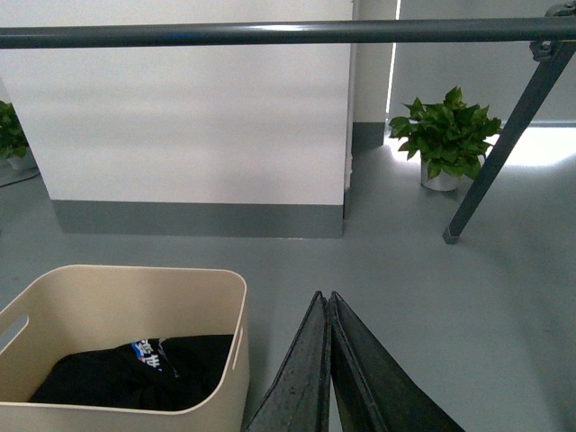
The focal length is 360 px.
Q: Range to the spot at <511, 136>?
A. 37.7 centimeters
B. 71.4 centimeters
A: B
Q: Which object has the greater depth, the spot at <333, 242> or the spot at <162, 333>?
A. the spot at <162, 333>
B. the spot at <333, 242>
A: B
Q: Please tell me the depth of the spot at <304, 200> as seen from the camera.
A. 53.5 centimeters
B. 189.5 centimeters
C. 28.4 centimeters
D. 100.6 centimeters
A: D
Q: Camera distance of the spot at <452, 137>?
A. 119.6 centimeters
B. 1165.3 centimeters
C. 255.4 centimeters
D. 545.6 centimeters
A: A
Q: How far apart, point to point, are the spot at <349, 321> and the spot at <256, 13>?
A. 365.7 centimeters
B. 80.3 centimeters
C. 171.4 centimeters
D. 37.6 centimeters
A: B
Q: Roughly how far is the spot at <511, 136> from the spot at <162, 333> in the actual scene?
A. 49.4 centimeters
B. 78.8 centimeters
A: B
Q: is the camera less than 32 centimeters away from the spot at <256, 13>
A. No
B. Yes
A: A
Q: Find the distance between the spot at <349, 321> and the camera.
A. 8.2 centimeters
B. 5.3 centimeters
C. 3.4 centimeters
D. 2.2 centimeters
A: A
